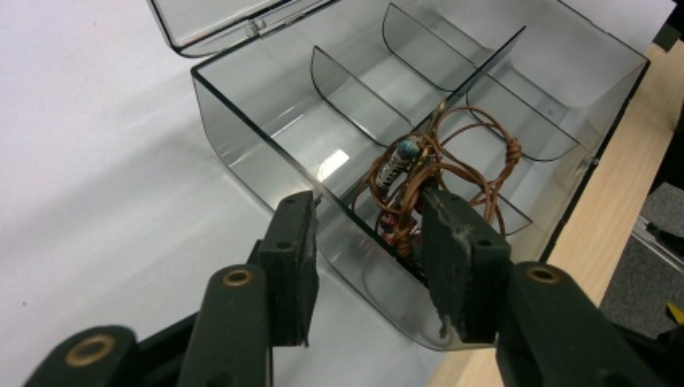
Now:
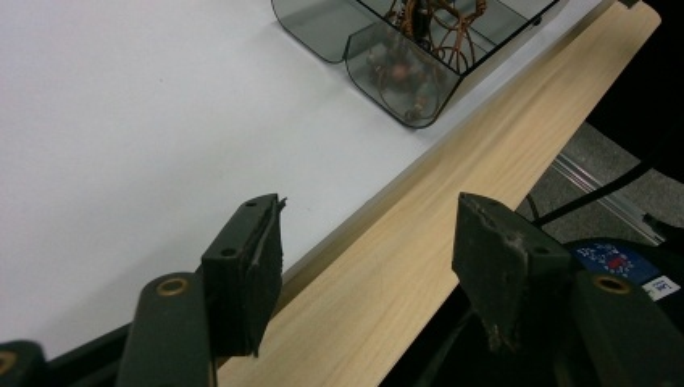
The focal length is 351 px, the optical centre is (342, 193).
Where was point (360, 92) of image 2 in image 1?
[338, 270]
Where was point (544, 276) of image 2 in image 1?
on the gripper
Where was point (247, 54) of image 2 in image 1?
[170, 220]
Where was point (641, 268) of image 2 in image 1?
out of view
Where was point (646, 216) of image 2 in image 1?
[650, 227]
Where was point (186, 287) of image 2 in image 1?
on the gripper
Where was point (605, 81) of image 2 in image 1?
[649, 166]
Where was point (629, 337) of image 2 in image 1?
on the gripper
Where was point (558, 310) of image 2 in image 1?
on the gripper
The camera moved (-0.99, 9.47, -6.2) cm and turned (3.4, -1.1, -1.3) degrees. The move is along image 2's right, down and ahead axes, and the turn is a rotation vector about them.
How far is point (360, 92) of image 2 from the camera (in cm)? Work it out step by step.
In image 1: (338, 270)
Lens distortion: small
Without the rotation = (338, 270) rotated by (-3.4, 1.1, 1.3) degrees = (343, 292)
Shift in y = 292 - 92 = 200 px
Pixels from centre = 292 - 193 = 99 px
Depth = (focal length · move down - pixels from centre · move ahead) / shift = (351 · 9.47 - 99 · (-6.2)) / 200 = (3323.97 - (-613.8)) / 200 = 3937.77 / 200 = 19.7 cm
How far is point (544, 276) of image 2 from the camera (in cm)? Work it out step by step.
In image 1: it moves with the camera, so can't triangulate
Depth by eye ≈ 6.7 cm
